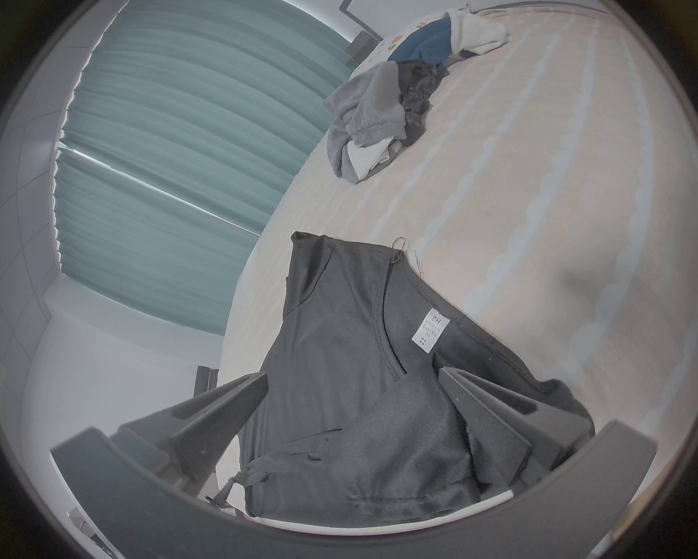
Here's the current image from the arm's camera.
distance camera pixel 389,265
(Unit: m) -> 0.192 m.
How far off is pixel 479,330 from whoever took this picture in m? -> 0.113 m.
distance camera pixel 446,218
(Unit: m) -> 0.167 m.
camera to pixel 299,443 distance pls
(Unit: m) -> 0.193 m.
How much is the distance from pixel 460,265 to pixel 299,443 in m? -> 0.279 m.
